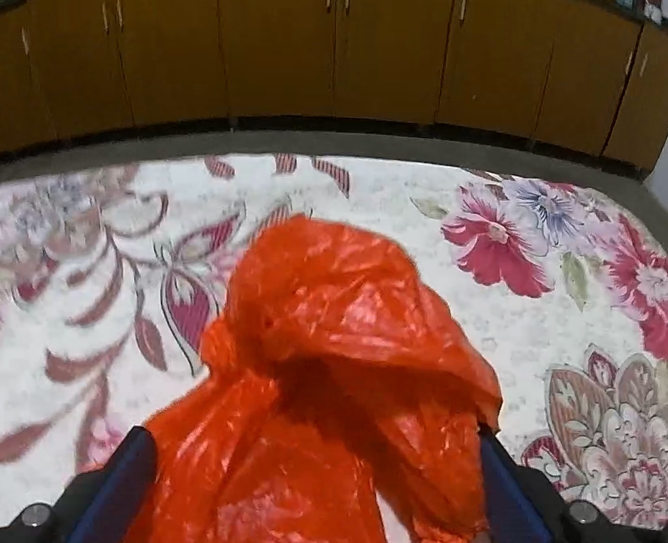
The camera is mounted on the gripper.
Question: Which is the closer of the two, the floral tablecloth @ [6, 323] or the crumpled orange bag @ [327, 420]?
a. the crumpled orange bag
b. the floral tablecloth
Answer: a

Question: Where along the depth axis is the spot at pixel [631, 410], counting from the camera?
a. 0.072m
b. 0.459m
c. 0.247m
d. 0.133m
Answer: d

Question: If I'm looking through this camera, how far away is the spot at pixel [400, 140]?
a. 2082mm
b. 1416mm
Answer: b

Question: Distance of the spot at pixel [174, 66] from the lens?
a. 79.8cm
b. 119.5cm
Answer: b

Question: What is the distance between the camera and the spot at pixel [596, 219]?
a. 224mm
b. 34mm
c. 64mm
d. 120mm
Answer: a

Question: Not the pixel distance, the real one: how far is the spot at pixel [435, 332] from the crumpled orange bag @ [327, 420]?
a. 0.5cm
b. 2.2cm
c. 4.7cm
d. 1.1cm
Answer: c

